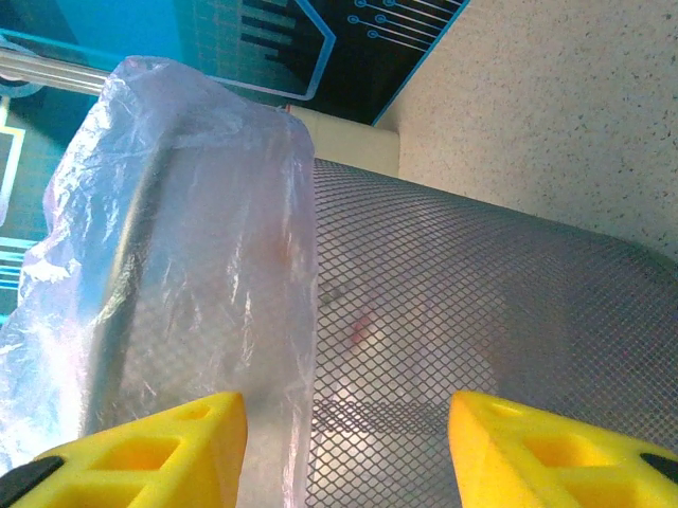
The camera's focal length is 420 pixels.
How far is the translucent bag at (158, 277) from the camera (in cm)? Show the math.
Real span ≈ 8.7 cm
Edge pixels: (25, 263), (314, 294)
Span in pixels = √((314 − 25)² + (294 − 263)²) = 291 px
Depth = focal length × real span / span in pixels = 420 × 8.7 / 291 = 12.6 cm
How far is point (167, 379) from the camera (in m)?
0.11
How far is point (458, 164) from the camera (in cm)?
51.4
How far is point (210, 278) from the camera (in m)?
0.12
